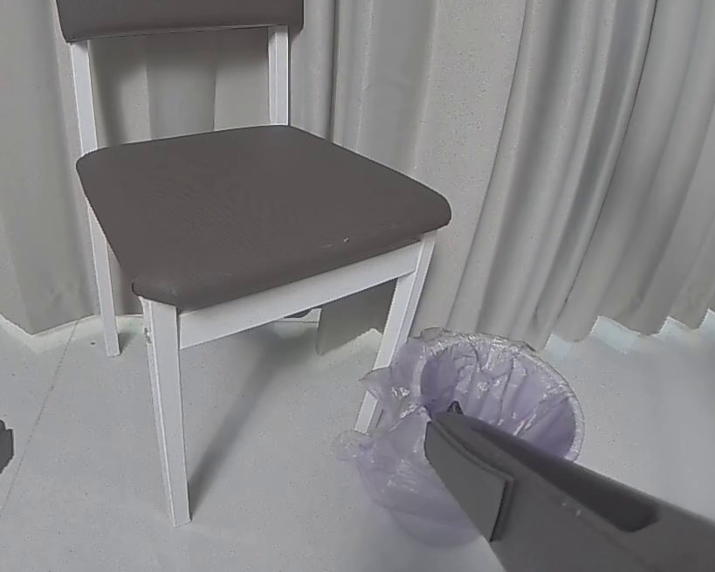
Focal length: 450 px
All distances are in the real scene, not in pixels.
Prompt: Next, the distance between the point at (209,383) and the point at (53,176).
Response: roughly 46.3 centimeters

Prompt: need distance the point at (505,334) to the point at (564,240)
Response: roughly 21.3 centimeters

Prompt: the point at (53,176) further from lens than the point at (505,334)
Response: no

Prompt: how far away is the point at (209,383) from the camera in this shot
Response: roughly 79.7 centimeters

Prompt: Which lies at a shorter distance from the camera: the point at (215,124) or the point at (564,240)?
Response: the point at (215,124)

